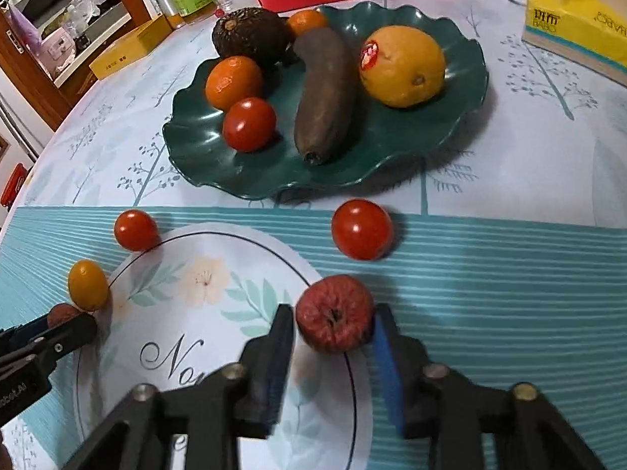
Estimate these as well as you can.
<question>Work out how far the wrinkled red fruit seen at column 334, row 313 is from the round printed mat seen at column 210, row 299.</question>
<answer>7.6 centimetres</answer>
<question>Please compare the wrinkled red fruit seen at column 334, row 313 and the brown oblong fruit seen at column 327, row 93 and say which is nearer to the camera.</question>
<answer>the wrinkled red fruit</answer>
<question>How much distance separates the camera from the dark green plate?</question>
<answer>15.7 centimetres</answer>
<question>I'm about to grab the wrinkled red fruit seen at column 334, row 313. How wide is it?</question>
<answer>3.1 centimetres</answer>
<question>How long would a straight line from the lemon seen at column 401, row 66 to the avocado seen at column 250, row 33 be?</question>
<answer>12.7 centimetres</answer>
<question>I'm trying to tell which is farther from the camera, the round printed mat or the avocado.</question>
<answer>the avocado</answer>
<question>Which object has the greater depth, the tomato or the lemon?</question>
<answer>the tomato</answer>
